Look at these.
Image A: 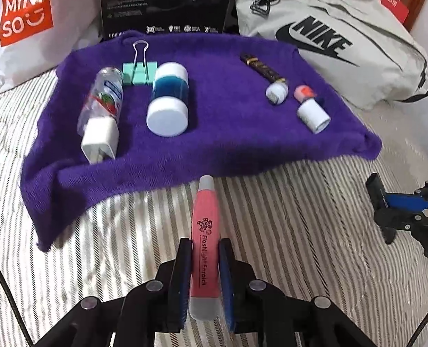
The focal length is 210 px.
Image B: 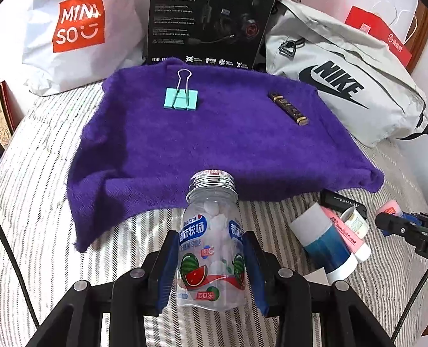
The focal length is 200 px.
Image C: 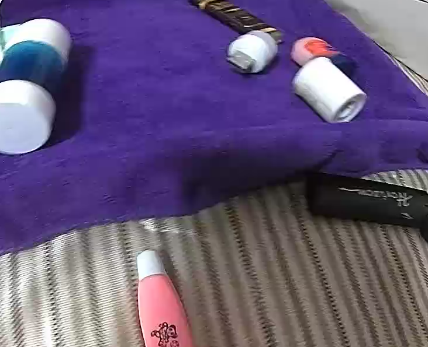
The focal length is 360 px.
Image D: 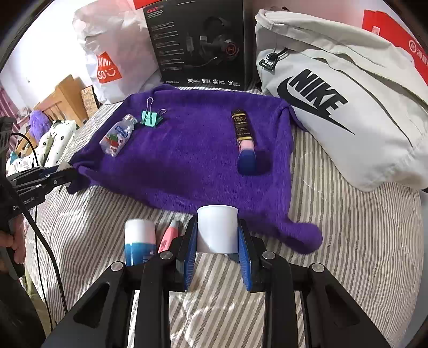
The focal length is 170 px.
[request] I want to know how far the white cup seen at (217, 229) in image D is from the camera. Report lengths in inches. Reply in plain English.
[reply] 4.0 in, roughly.
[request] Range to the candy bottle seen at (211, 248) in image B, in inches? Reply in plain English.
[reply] The depth is 3.4 in.
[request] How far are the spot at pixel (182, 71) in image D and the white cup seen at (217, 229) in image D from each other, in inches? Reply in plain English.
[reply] Approximately 14.3 in.
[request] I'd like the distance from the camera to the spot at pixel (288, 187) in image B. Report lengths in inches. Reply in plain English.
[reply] Estimated at 6.8 in.
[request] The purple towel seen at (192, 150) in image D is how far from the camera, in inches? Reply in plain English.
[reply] Its depth is about 9.2 in.
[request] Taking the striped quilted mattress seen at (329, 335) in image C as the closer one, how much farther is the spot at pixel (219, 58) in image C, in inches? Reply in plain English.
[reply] 3.7 in, approximately.
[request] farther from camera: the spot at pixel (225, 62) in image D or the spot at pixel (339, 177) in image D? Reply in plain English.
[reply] That's the spot at pixel (225, 62) in image D.
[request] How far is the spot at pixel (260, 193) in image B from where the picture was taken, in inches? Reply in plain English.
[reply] 6.8 in.
